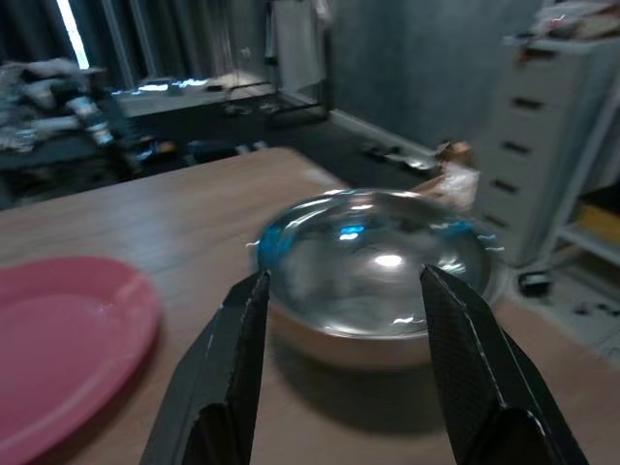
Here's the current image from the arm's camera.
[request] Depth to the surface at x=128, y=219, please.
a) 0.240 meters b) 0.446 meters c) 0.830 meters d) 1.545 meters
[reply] b
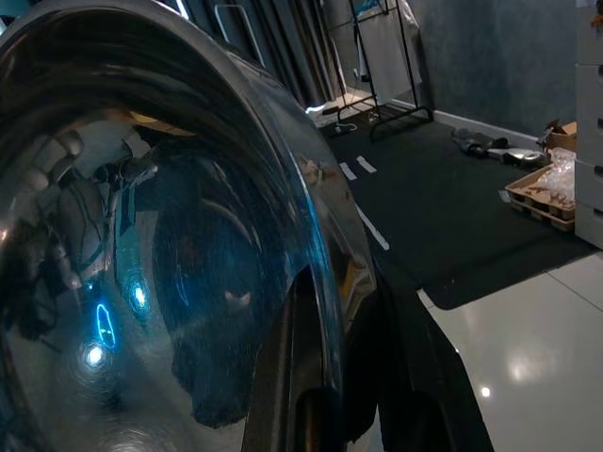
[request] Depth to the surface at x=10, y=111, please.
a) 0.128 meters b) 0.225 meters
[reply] a
